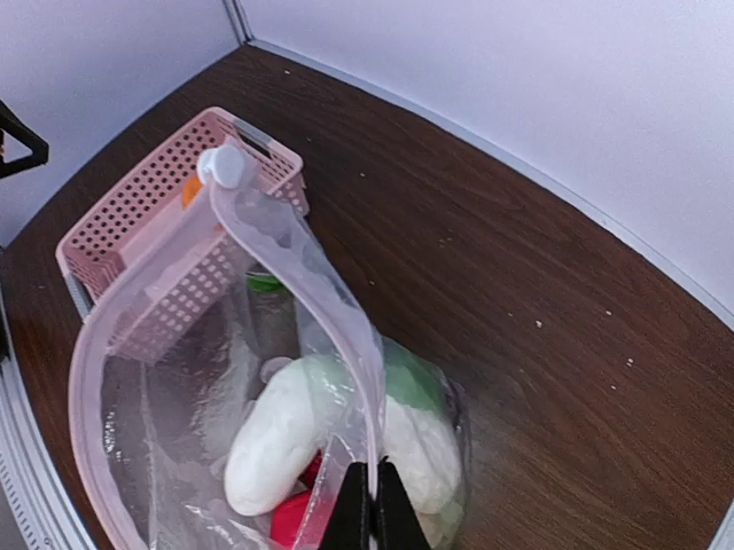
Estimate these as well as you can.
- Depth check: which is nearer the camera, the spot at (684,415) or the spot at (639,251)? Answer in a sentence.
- The nearer to the camera, of the spot at (684,415) and the spot at (639,251), is the spot at (684,415).
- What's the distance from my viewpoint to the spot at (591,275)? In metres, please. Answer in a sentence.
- The z-distance from the camera to the spot at (591,275) is 0.394 metres.
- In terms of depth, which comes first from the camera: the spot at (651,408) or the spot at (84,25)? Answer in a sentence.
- Between the spot at (651,408) and the spot at (84,25), the one that comes first in depth is the spot at (651,408).
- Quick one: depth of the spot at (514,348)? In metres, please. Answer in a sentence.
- Along the camera's viewing axis, the spot at (514,348) is 0.367 metres out.
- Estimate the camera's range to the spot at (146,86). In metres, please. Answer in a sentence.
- From the lens, the spot at (146,86) is about 0.649 metres away.
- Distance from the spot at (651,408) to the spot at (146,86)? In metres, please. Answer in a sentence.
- A straight line from the spot at (146,86) to the spot at (651,408) would be 0.985 metres long.
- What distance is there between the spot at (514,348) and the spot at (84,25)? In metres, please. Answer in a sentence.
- As the crow flies, the spot at (514,348) to the spot at (84,25) is 0.856 metres.
